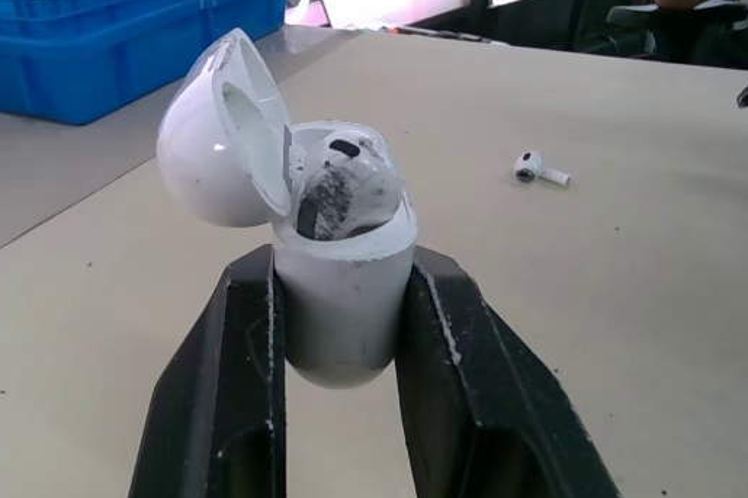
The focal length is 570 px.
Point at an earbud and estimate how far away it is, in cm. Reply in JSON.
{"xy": [352, 186], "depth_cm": 7.6}
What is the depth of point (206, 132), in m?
0.067
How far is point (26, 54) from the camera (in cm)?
36.0
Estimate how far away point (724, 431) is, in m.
0.168
